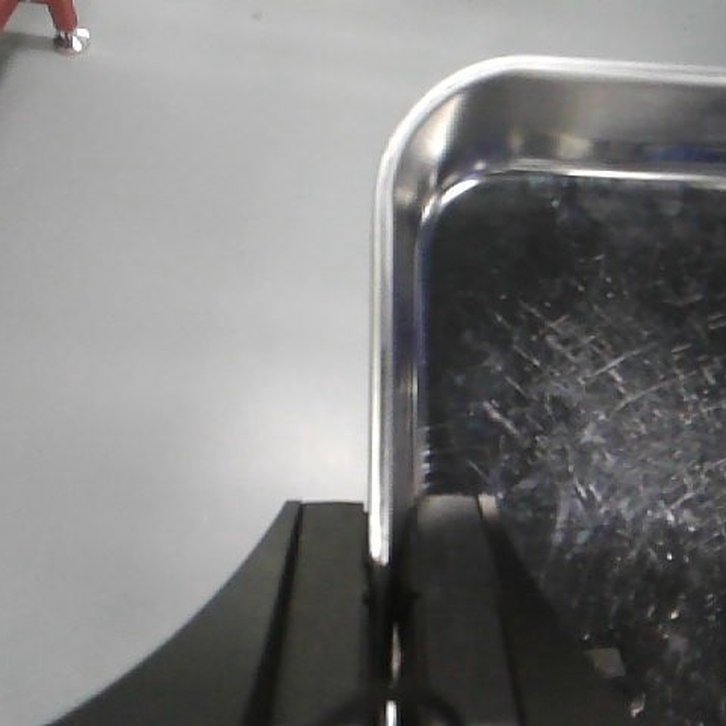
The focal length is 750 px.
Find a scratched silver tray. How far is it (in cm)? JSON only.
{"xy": [626, 260], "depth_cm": 18.2}
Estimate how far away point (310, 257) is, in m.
1.47
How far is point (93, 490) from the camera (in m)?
1.18
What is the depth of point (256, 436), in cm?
128.1
